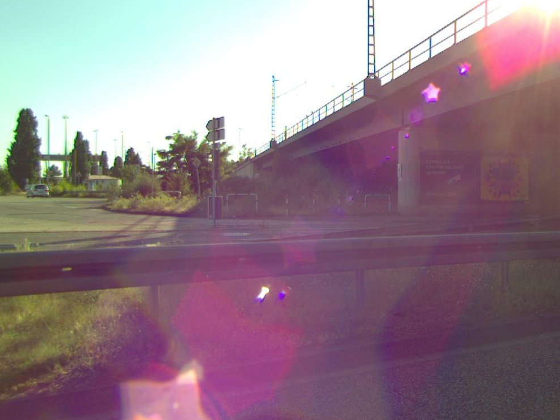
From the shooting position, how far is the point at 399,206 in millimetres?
30053

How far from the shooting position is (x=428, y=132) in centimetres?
2990

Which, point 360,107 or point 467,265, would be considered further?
point 360,107

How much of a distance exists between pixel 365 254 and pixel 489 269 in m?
3.06

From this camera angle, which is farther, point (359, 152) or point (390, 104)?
point (359, 152)

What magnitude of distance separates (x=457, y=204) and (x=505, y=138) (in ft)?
16.9

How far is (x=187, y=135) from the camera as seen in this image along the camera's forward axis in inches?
2182

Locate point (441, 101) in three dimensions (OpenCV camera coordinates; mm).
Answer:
(7911, -5086, 26254)

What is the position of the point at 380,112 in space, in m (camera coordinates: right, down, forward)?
(6.60, -6.18, 35.74)

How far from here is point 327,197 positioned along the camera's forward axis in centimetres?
3069

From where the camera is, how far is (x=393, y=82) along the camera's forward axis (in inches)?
1052

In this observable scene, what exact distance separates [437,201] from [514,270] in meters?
23.7

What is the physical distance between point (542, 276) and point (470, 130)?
1017 inches

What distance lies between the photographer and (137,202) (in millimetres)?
31702

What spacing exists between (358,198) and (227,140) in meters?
27.6

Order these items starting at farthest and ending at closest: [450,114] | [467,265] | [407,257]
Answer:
[450,114]
[467,265]
[407,257]

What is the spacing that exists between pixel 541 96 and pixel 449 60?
416 centimetres

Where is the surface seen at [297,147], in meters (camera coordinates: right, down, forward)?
(2.28, -7.17, 66.81)

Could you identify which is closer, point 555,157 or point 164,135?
point 555,157

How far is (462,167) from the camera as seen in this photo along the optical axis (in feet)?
100

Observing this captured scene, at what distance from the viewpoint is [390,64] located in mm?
27851

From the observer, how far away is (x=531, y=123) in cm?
3161

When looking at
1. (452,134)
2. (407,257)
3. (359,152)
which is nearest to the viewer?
(407,257)
